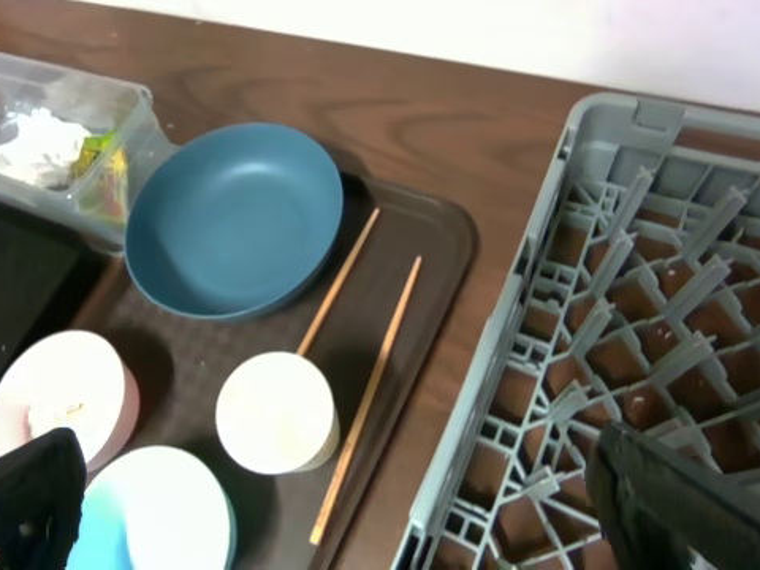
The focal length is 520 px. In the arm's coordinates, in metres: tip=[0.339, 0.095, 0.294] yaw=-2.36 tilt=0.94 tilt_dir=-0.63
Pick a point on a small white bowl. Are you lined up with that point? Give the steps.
Small white bowl: at (67, 380)
Spot straight below the gripper: (409, 529)
Error right in the image ~ -0.285 m
Error up in the image ~ 0.116 m
Image right, in the arm's axes = (cos(yaw), sin(yaw)) = (cos(-2.36), sin(-2.36)) = (-0.710, -0.704)
Image up, in the arm's axes = (-sin(yaw), cos(yaw)) = (0.704, -0.710)
Move = error right * image right + error up * image up = -0.285 * (-0.710, -0.704) + 0.116 * (0.704, -0.710) = (0.284, 0.118) m
New position = tip + move = (0.339, 0.095) + (0.284, 0.118) = (0.623, 0.213) m
Length of the move = sqrt(0.284**2 + 0.118**2) = 0.308 m
Lined up (within 0.02 m)? 0.308 >= 0.02, so no
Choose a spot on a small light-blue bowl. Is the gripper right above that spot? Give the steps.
Small light-blue bowl: at (235, 216)
Spot straight below the gripper: (409, 529)
Error right in the image ~ -0.158 m
Error up in the image ~ 0.282 m
Image right, in the arm's axes = (cos(yaw), sin(yaw)) = (cos(-2.36), sin(-2.36)) = (-0.710, -0.704)
Image up, in the arm's axes = (-sin(yaw), cos(yaw)) = (0.704, -0.710)
Move = error right * image right + error up * image up = -0.158 * (-0.710, -0.704) + 0.282 * (0.704, -0.710) = (0.311, -0.089) m
New position = tip + move = (0.339, 0.095) + (0.311, -0.089) = (0.650, 0.006) m
Length of the move = sqrt(0.311**2 + (-0.089)**2) = 0.323 m
Lined up (within 0.02 m)? 0.323 >= 0.02, so no
